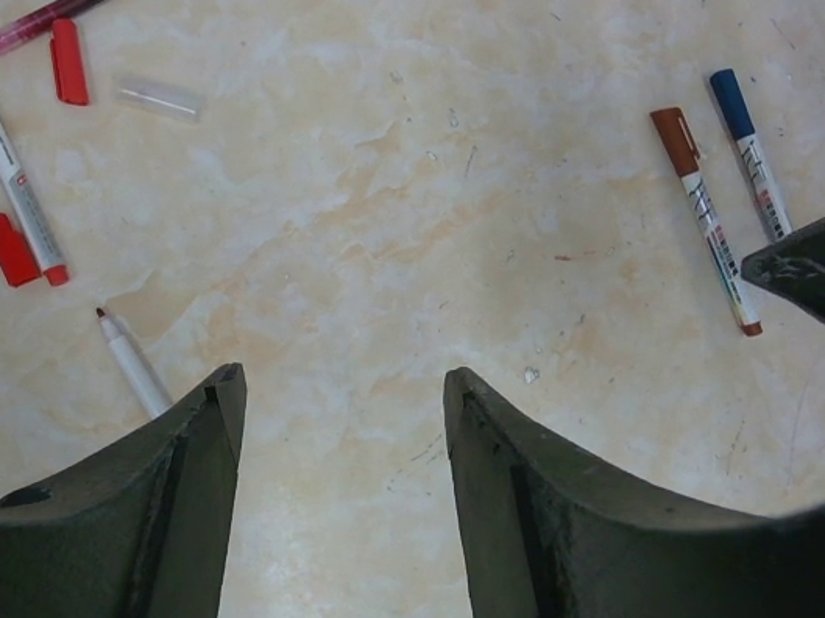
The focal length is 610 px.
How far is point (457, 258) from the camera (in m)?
0.326
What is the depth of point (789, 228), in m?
0.351
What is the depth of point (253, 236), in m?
0.309
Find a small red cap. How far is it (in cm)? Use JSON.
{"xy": [14, 258], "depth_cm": 28.0}
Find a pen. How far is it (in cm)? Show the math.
Position in the image: (669, 120)
Endpoints: (664, 109), (759, 335)
Size in the image = √((759 - 664)² + (335 - 109)²) = 245 px
Real size ≈ 14.0 cm
Depth = focal length · real size / size in the image = 610 · 14.0 / 245 = 34.9 cm
